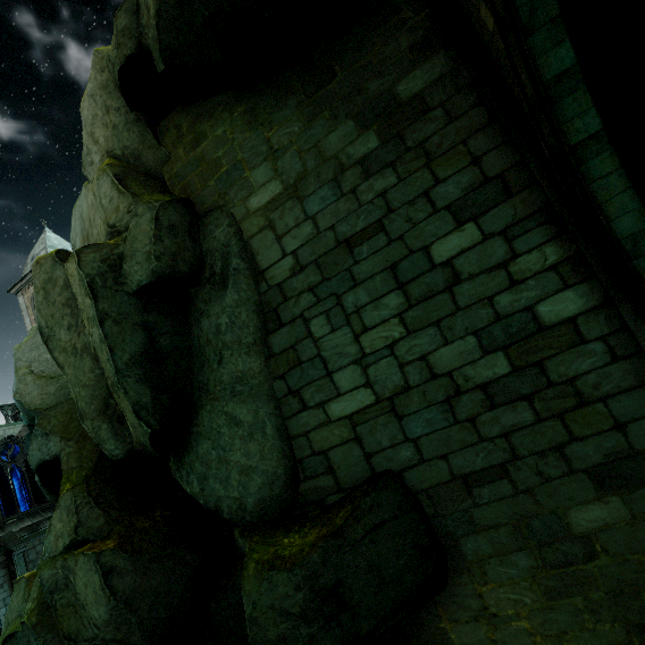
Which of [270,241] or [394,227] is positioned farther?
[270,241]

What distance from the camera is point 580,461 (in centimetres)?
558

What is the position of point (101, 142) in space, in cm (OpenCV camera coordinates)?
(-581, -471, 981)

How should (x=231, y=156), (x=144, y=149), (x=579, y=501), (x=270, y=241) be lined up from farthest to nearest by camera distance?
(x=144, y=149)
(x=231, y=156)
(x=270, y=241)
(x=579, y=501)

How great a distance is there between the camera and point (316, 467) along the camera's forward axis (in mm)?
7244

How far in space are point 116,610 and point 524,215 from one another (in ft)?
36.2

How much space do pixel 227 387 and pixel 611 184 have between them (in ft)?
24.5

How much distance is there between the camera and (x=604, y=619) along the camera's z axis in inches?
210

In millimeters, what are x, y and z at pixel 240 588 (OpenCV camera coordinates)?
(-1704, 5520, 7280)

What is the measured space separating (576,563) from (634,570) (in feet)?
2.39

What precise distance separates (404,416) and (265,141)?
650cm

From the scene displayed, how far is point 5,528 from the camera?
18.9m

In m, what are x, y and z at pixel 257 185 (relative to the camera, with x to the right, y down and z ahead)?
(-1.44, -2.99, 8.15)

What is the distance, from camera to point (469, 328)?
632 centimetres

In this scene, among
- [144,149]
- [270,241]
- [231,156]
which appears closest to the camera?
[270,241]

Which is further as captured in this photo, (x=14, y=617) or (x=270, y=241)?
(x=14, y=617)

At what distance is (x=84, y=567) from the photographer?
7.78 metres

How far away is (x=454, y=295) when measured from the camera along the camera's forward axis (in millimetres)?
6442

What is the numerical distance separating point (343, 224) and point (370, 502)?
526cm

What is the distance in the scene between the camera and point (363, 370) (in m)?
6.99

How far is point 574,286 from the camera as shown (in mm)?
5773

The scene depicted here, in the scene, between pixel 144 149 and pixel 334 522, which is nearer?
pixel 334 522

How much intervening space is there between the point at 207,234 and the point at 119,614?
8.42 m
